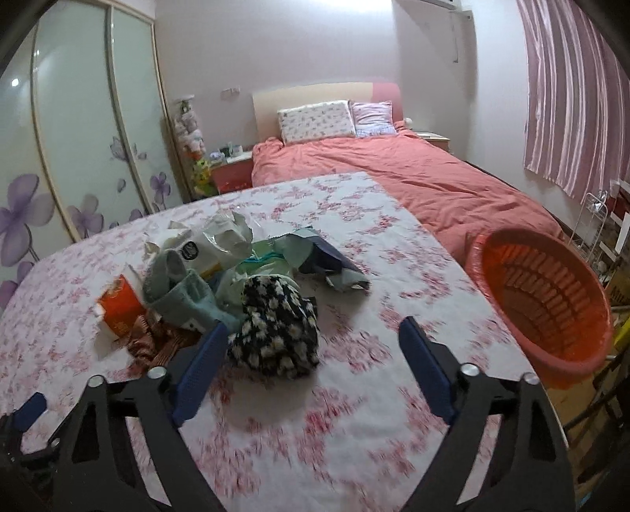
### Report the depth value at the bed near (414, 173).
The distance from the camera to the bed near (414, 173) is 1.20 m.

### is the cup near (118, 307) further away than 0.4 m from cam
no

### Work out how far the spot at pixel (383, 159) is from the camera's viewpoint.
From the viewpoint of this photo, the spot at pixel (383, 159) is 1.43 m away.

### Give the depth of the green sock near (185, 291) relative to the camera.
The green sock near (185, 291) is at a depth of 0.16 m.

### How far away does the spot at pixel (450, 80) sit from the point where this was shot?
The range from the camera to the spot at pixel (450, 80) is 1.94 m.

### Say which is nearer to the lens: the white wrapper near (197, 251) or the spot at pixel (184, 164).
Comparing the white wrapper near (197, 251) with the spot at pixel (184, 164), the nearer to the camera is the white wrapper near (197, 251).

